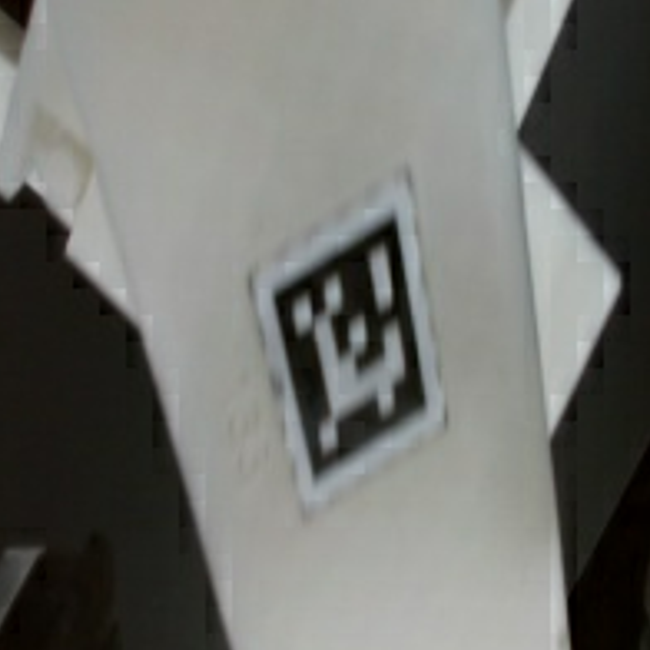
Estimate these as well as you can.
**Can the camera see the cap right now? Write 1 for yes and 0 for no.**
0

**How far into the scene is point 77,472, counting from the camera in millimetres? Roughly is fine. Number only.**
264

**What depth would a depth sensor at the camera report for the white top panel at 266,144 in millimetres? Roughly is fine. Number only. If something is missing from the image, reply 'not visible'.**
75

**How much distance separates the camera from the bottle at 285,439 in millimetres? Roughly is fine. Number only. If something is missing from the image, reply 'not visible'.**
not visible

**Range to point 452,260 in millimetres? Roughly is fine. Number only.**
81

